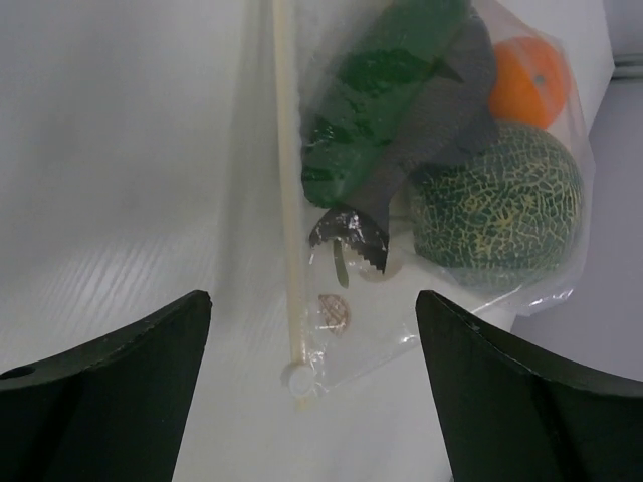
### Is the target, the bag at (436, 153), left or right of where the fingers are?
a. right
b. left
a. right

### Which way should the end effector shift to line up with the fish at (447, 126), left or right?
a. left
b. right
b. right

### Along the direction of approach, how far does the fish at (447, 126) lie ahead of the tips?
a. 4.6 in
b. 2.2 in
a. 4.6 in

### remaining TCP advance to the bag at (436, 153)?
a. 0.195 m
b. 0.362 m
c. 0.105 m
c. 0.105 m

